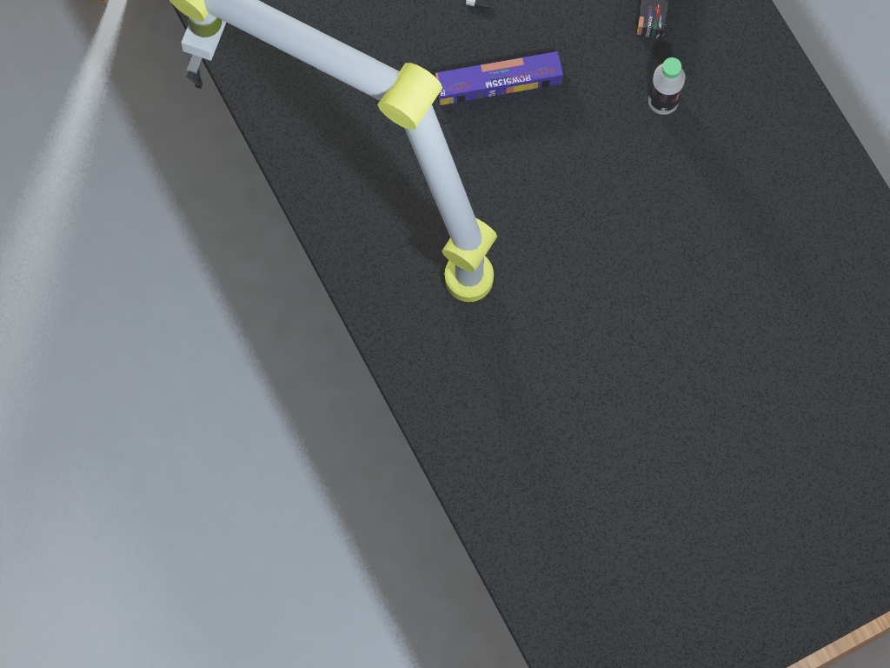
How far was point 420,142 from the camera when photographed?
2744 mm

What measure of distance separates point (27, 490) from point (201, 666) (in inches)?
19.15

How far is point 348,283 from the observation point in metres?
3.30

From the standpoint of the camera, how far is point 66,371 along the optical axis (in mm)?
4007

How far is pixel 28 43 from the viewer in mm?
4191

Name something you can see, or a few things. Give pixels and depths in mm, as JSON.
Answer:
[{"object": "bottle", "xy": [667, 86], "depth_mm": 3269}]

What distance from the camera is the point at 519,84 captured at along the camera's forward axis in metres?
3.36

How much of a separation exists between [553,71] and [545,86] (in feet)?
0.14

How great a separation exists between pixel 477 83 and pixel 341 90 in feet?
0.76

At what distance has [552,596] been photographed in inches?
124.63

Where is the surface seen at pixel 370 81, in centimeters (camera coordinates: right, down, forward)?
(-9.8, -33.1, 266.4)

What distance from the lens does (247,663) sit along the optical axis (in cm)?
385.4

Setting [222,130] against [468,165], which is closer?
[468,165]

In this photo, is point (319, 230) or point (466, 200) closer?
point (466, 200)

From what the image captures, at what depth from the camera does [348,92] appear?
3.39 m

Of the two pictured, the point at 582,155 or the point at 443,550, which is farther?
the point at 443,550

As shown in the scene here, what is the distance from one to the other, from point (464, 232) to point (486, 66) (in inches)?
17.41

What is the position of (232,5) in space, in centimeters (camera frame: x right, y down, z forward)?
(-28.6, -44.2, 273.5)
